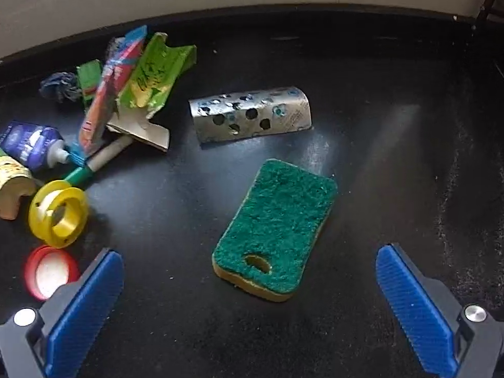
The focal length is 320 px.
### Which way would you flick the blue-and-white pouch located at x=32, y=145, right or left from the camera's view, to shrink its gap to the green sponge located at x=276, y=227?
right

### In the horizontal range covered by the blue-and-white pouch located at x=32, y=145 and the green sponge located at x=276, y=227, is the blue-and-white pouch located at x=32, y=145 at the left or right end?
left

